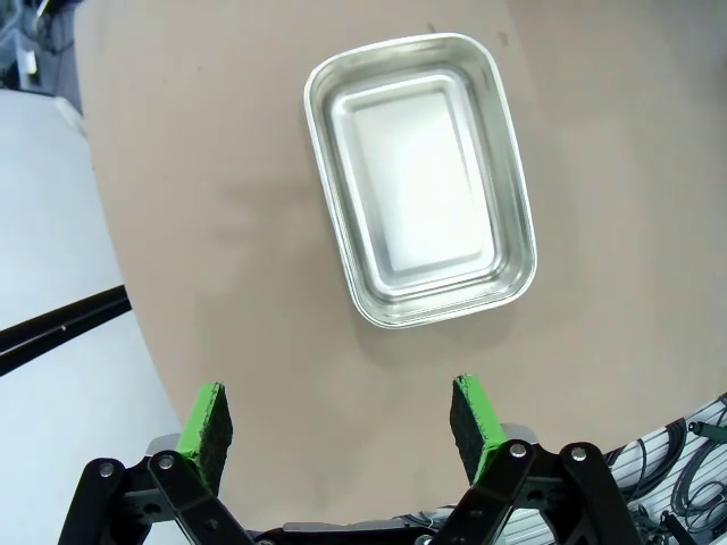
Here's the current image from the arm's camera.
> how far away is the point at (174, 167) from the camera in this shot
approx. 0.312 m
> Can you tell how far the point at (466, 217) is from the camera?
approx. 0.312 m
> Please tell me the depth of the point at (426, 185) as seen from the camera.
approx. 0.308 m
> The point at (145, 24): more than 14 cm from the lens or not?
yes
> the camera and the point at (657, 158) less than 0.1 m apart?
no
